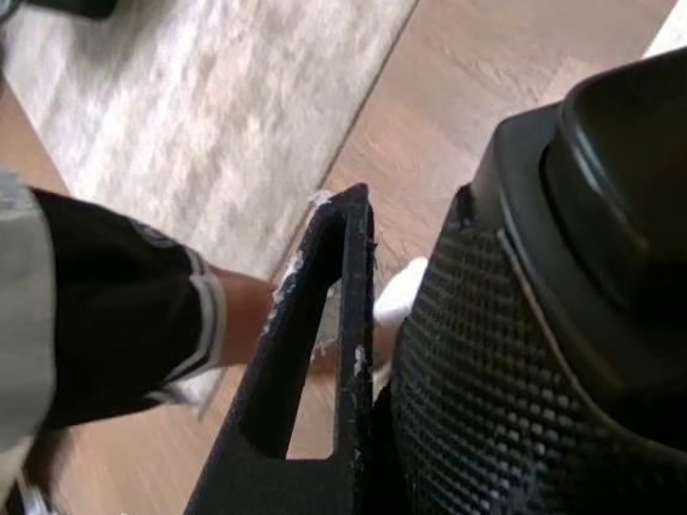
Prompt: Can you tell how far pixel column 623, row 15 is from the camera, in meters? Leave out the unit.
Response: 1.33

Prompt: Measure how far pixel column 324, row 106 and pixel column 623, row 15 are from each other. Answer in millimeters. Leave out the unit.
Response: 800

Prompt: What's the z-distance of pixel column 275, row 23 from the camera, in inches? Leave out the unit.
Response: 83

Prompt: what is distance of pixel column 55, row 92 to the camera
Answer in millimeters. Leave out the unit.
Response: 3182

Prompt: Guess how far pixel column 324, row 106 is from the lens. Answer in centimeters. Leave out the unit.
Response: 192

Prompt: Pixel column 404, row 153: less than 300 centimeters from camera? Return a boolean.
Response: True

